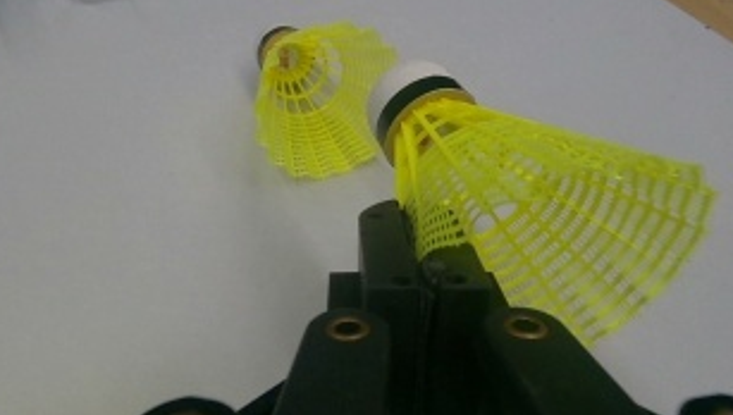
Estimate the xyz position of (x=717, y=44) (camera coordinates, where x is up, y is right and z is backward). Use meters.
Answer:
(0.098, 0.210, -0.312)

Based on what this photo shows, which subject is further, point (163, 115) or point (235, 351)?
point (163, 115)

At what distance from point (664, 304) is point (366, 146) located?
0.438 feet

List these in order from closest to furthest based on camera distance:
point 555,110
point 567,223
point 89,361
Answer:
point 567,223
point 89,361
point 555,110

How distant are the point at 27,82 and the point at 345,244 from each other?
0.167m

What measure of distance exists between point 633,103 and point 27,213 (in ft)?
0.927

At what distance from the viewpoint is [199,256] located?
0.188m

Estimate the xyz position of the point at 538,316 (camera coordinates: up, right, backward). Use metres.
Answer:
(-0.016, 0.025, -0.074)

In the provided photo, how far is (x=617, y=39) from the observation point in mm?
305

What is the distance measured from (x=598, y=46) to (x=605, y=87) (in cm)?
3.7

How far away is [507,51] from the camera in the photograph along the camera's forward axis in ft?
0.941

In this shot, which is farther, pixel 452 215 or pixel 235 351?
pixel 235 351

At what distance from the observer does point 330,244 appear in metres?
0.197

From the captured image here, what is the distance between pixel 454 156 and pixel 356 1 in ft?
0.737

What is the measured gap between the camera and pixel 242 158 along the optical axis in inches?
8.64

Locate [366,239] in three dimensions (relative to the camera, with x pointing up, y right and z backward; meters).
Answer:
(-0.006, 0.000, -0.091)

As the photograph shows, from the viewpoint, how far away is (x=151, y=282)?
180mm

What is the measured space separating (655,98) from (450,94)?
20.2 cm

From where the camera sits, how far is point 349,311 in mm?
75

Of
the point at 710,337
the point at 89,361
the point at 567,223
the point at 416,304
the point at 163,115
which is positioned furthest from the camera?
the point at 163,115

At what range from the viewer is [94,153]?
212mm

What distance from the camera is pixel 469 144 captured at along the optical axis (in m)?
0.109

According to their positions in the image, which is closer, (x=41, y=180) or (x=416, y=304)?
(x=416, y=304)
